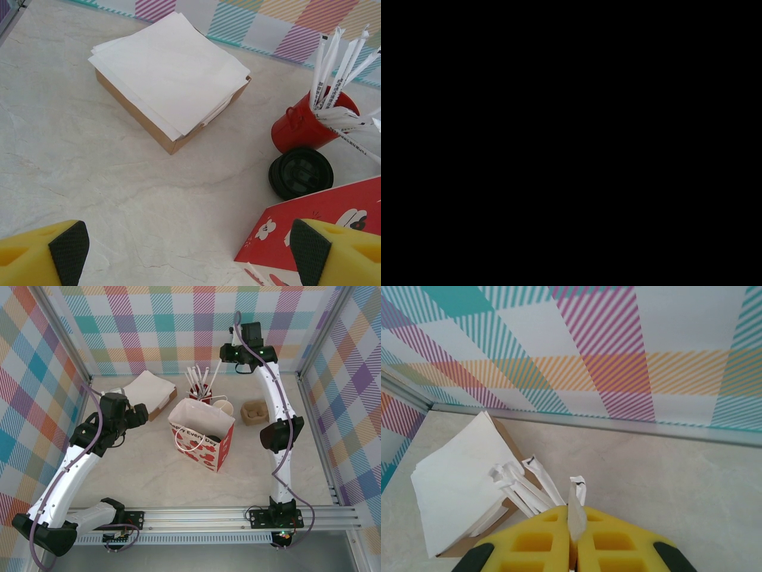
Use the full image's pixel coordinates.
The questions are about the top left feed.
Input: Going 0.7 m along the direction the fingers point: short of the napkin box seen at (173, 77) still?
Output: no
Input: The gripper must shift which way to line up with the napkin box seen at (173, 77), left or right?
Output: left
